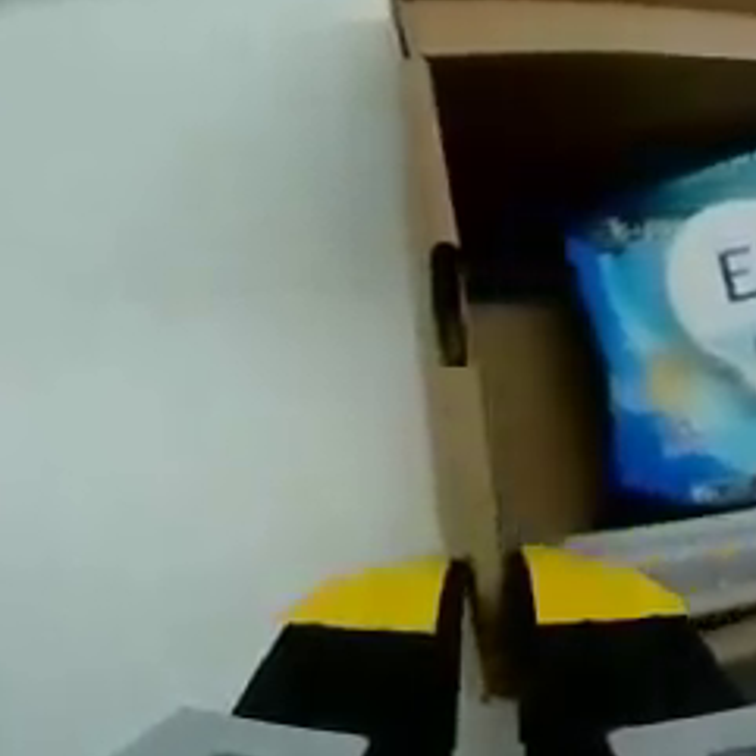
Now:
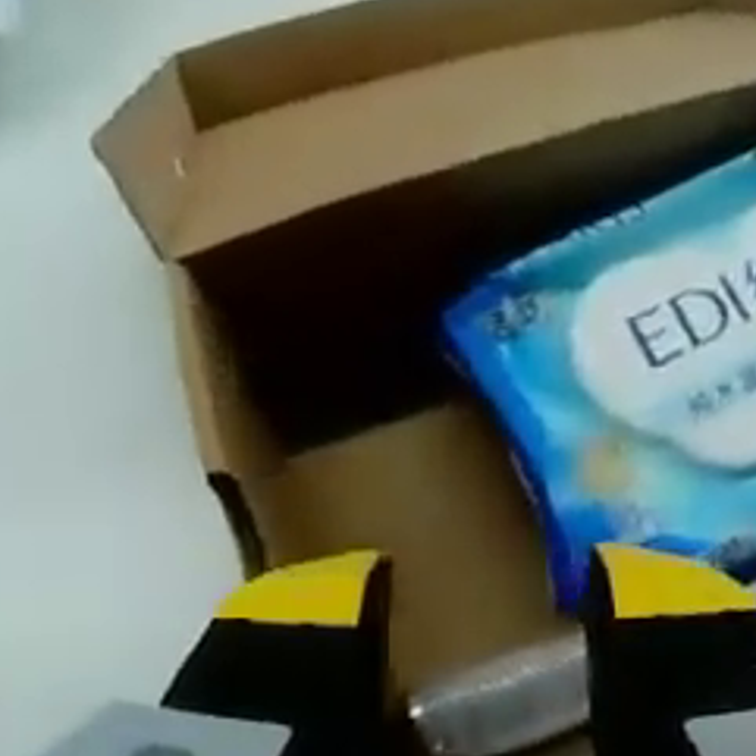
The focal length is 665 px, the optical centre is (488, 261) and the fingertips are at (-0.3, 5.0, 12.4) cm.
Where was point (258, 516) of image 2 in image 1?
[462, 300]
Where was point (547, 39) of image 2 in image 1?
[729, 11]
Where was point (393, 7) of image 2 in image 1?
out of view
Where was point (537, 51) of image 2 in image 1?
[720, 17]
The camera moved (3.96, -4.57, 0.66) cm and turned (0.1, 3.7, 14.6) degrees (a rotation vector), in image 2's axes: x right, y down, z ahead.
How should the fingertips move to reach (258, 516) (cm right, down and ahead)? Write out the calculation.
Same point in image 1: (462, 300)
Lens distortion: too large to triangulate
Estimated depth: about 13.9 cm
Right of the camera: about -5.3 cm
Down from the camera: about 5.9 cm
From the fingertips = (right, down, depth) - fingertips = (-5.3, 5.9, 13.9) - (-0.3, 5.0, 12.4) = (-5.0, 0.9, 1.5) cm
Between the fingers? no
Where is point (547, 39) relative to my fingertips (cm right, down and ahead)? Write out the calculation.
Same point in image 1: (729, 11)
Lens distortion: too large to triangulate
Estimated depth: about 33.1 cm
Right of the camera: about 3.1 cm
Down from the camera: about -11.6 cm
From the fingertips = (right, down, depth) - fingertips = (3.1, -11.6, 33.1) - (-0.3, 5.0, 12.4) = (3.4, -16.6, 20.7) cm
Between the fingers? no
